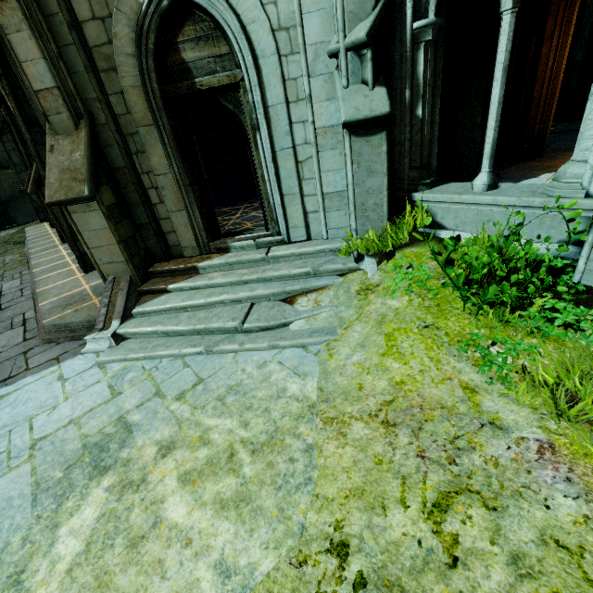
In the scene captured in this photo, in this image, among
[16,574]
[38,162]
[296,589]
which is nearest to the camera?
[296,589]

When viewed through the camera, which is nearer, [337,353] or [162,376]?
[337,353]

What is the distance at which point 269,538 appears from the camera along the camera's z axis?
230 cm

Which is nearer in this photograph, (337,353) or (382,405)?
(382,405)

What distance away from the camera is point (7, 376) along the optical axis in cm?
477

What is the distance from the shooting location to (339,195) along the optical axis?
17.4 ft

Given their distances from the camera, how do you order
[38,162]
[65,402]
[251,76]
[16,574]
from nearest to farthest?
1. [16,574]
2. [65,402]
3. [251,76]
4. [38,162]

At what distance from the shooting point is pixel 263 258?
554 centimetres

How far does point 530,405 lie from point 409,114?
419 cm

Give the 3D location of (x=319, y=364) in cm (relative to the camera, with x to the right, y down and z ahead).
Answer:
(29, 88, 384)

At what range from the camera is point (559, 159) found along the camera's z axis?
735cm

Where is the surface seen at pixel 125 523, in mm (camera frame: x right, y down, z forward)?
(-1479, 1967, 2564)

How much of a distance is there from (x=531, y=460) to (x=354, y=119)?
4.11 metres

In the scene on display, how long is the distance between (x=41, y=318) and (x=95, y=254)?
2.36 metres

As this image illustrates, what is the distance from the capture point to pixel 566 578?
146 cm

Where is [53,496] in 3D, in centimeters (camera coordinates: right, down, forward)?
(-237, 194, 288)

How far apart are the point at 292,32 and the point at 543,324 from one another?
4975 millimetres

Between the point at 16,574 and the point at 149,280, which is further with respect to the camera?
the point at 149,280

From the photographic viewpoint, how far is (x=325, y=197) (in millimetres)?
5352

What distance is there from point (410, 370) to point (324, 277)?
2.35 meters

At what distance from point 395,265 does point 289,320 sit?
5.81 ft

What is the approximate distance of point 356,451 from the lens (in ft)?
8.59

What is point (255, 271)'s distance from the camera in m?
5.45
